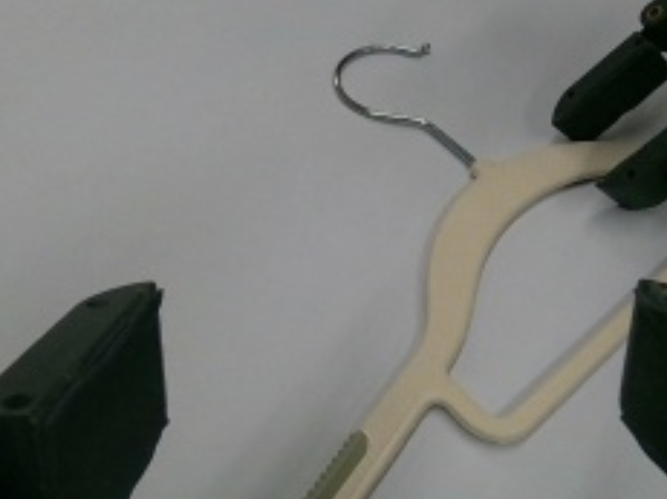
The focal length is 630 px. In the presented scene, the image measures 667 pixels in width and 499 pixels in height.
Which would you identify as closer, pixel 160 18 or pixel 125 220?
pixel 125 220

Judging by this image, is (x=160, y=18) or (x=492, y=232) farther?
(x=160, y=18)

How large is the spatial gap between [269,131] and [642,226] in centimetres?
13.4

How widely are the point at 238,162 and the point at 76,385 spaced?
0.511 ft

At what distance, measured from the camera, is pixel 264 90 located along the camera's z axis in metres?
0.24

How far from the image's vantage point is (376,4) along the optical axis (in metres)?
0.29

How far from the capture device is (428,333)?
17.9 cm

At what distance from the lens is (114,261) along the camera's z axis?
18.8cm

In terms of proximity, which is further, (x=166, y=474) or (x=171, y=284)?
(x=171, y=284)

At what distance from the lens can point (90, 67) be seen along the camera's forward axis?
24.4 cm

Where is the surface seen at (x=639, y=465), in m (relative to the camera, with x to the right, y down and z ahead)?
(0.080, 0.057, 0.161)

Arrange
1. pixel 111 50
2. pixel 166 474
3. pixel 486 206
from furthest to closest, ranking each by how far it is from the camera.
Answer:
pixel 111 50, pixel 486 206, pixel 166 474

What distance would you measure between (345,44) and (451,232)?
0.11m

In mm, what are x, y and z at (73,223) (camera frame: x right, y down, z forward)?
(-81, -8, 196)

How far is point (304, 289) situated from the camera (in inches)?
7.37

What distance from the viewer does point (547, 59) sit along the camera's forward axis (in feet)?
0.90

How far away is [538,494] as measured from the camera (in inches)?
6.04

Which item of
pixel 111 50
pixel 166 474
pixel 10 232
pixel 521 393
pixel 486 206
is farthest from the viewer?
pixel 111 50

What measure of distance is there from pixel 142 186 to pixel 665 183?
17.1 cm

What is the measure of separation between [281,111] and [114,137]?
0.06 meters

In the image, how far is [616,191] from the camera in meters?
0.21

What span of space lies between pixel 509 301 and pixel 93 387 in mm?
144

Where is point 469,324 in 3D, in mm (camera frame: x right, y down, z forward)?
(40, 22, 183)
